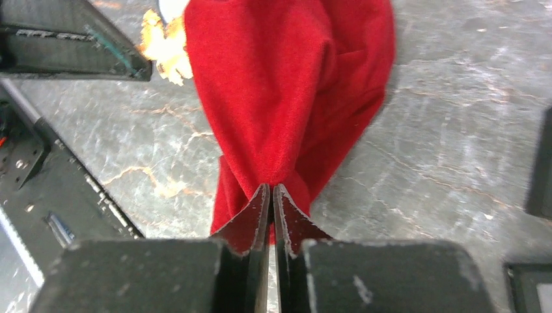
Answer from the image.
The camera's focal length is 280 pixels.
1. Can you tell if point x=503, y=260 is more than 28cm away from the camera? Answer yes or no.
No
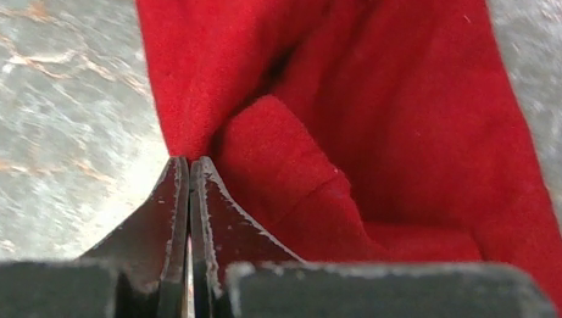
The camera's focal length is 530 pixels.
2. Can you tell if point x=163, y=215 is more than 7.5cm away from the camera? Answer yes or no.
Yes
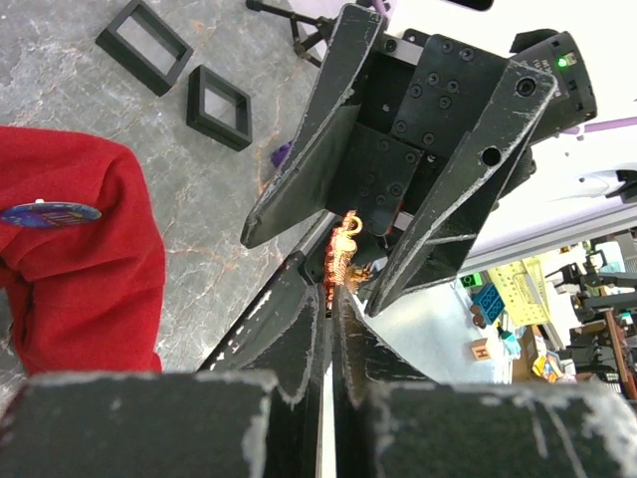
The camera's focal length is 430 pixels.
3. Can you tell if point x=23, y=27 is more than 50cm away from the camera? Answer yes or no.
No
